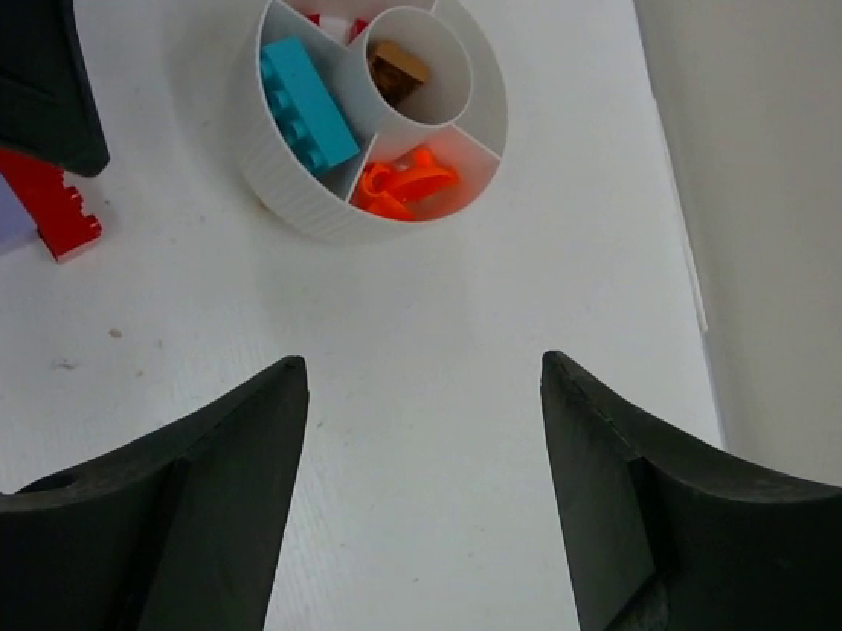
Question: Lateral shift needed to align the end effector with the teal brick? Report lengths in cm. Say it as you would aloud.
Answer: Left by six centimetres

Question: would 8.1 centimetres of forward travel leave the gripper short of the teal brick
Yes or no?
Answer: Yes

